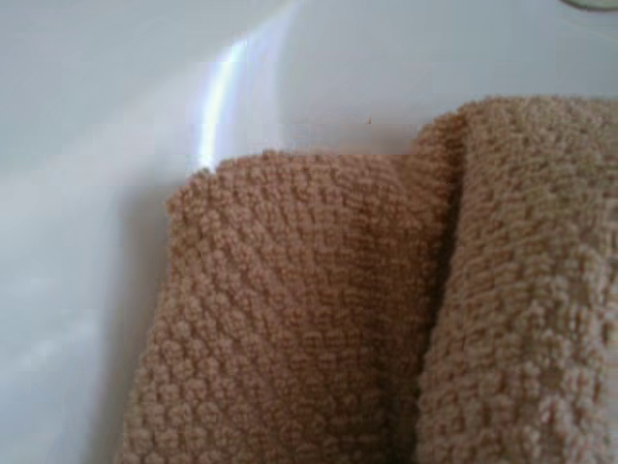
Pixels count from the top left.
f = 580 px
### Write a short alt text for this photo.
A folded brown textured cloth rests on a glossy white surface with a bright streak of reflected light.

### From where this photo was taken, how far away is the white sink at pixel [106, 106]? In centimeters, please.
13.4 centimeters

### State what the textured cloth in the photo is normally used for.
Wiping or drying things

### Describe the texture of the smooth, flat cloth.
The cloth isn't smooth; it's bumpy.

